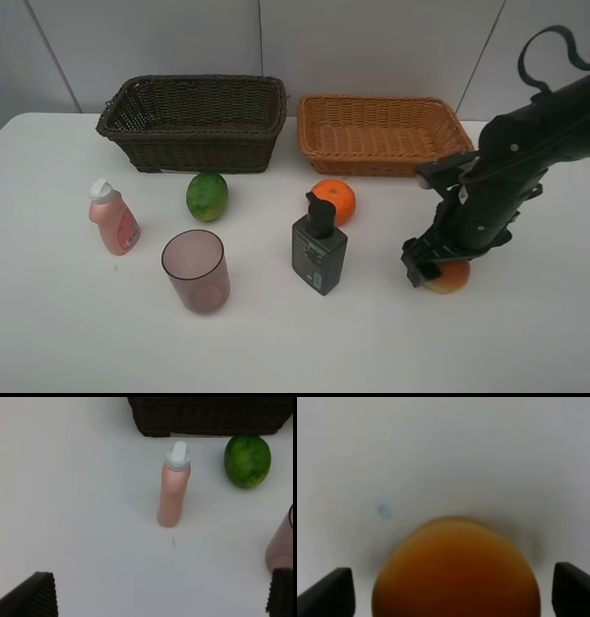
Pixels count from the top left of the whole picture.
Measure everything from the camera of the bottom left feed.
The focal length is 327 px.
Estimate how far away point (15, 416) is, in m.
0.539
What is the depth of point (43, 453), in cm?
49.6
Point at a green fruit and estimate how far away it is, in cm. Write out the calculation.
Position in the image: (247, 460)
Endpoints: (247, 434), (247, 488)
Span in pixels = 488 - 434 = 54 px
Actual span: about 7.5 cm
Depth = focal length * actual span / span in pixels = 327 * 7.5 / 54 = 45.4 cm
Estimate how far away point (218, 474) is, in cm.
49.6
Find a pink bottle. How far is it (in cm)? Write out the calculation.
Position in the image: (173, 491)
Endpoints: (161, 481), (186, 487)
Span in pixels = sqrt((186 - 161)^2 + (487 - 481)^2) = 26 px
Actual span: about 2.9 cm
Depth = focal length * actual span / span in pixels = 327 * 2.9 / 26 = 36.5 cm
